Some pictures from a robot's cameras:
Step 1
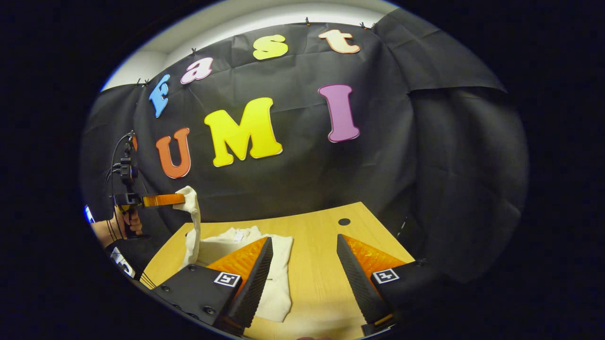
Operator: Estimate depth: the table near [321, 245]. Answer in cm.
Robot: 50.4 cm from the camera.
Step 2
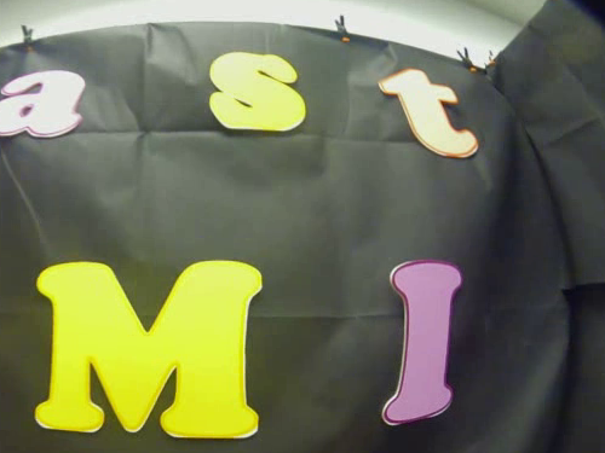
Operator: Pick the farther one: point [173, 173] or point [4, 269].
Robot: The more distant is point [173, 173].
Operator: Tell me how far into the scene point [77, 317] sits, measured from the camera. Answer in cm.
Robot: 48.8 cm or so.
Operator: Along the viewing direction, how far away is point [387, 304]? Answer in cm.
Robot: It's roughly 64.9 cm from the lens.
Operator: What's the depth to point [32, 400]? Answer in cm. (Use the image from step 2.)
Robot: It's roughly 41.8 cm from the lens.
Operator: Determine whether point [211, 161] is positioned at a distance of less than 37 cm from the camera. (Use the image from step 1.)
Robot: No.
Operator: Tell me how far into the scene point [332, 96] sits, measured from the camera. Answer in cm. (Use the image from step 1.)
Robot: The camera is 61.8 cm from point [332, 96].
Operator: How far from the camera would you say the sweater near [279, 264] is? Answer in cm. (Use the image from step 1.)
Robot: The depth is 41.9 cm.
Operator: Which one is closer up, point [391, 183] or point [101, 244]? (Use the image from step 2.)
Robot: Should be point [101, 244].
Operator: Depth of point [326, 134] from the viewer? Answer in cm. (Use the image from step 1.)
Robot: It's roughly 67.2 cm from the lens.
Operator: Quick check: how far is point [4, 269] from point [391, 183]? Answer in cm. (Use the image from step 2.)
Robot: That's roughly 71.7 cm.
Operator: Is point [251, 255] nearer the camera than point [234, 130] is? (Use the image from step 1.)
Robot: Yes.
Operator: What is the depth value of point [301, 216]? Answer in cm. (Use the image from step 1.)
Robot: The depth is 73.6 cm.
